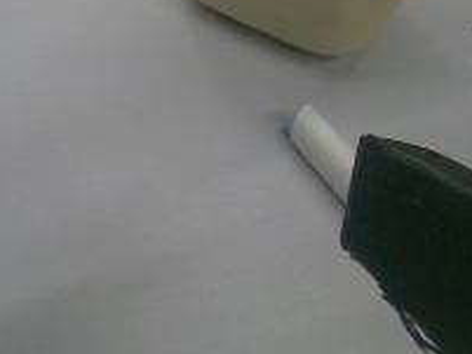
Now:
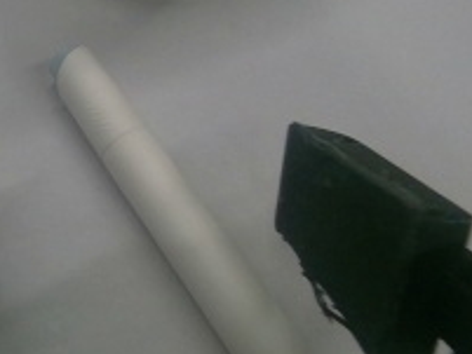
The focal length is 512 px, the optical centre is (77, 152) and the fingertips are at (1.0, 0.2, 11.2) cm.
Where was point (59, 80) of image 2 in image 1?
[293, 128]
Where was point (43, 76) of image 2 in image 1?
[272, 124]
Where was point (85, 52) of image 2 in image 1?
[311, 107]
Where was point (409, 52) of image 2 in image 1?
out of view
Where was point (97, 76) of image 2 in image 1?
[323, 125]
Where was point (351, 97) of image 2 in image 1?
out of view
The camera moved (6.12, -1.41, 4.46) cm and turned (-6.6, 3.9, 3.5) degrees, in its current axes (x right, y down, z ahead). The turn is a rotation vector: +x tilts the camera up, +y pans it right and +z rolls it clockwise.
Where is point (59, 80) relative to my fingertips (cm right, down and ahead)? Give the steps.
In image 1: (293, 128)
Lens distortion: small
Corrected for the turn = (293, 128) rotated by (6.6, -3.9, -3.5) degrees = (252, 58)
Disparity in x = 252 - 59 = 193 px
Pixels from centre = 252 - 77 = 175 px
Depth = (focal length * move right - pixels from centre * move ahead) / disparity = (512 * 6.12 - 175 * 4.46) / 193 = (3133.44 - 780.5) / 193 = 2352.94 / 193 = 12.2 cm
Right of the camera = (x - centre x) * depth / focal length = (59 - 77) * 12.2 / 512 = -0.4 cm
Down from the camera = (y - centre y) * depth / focal length = (80 - 152) * 12.2 / 512 = -1.7 cm
Offset = (right, down, depth) - fingertips = (-0.4, -1.7, 12.2) - (1.0, 0.2, 11.2) = (-1.4, -1.9, 1.0) cm
Would the fingertips close on that exact spot? no
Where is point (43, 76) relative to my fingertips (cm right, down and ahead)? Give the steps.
In image 1: (272, 124)
Lens distortion: small
Corrected for the turn = (272, 124) rotated by (6.6, -3.9, -3.5) degrees = (232, 55)
Disparity in x = 232 - 43 = 189 px
Pixels from centre = 232 - 77 = 155 px
Depth = (focal length * move right - pixels from centre * move ahead) / disparity = (512 * 6.12 - 155 * 4.46) / 189 = (3133.44 - 691.3) / 189 = 2442.14 / 189 = 12.9 cm
Right of the camera = (x - centre x) * depth / focal length = (43 - 77) * 12.9 / 512 = -0.9 cm
Down from the camera = (y - centre y) * depth / focal length = (76 - 152) * 12.9 / 512 = -1.9 cm
Offset = (right, down, depth) - fingertips = (-0.9, -1.9, 12.9) - (1.0, 0.2, 11.2) = (-1.9, -2.1, 1.7) cm
Would the fingertips close on that exact spot? no
